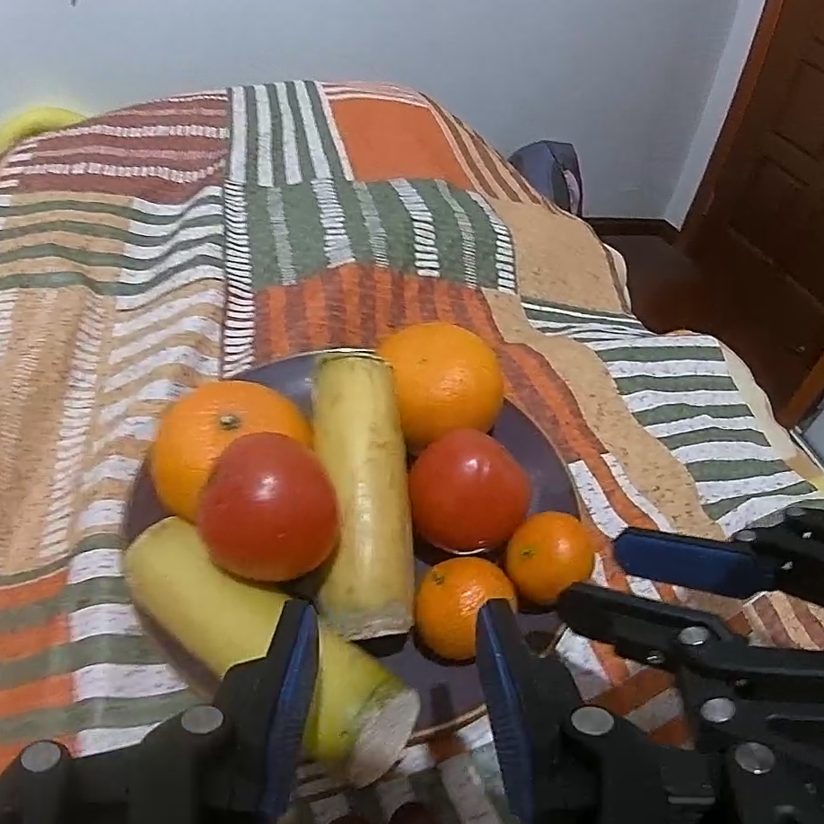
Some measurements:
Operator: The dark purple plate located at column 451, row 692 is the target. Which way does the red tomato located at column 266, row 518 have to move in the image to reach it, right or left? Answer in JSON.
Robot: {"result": "right"}
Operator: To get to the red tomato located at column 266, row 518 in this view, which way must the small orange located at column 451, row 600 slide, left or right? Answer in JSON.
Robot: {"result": "left"}
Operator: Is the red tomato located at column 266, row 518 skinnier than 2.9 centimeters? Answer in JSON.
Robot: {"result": false}
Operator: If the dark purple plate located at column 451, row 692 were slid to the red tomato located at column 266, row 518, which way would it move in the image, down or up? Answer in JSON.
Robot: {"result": "up"}
